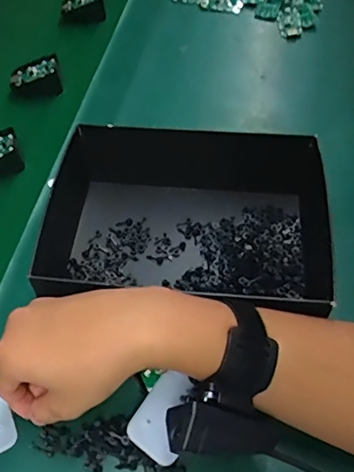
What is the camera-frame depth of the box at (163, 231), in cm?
47.2
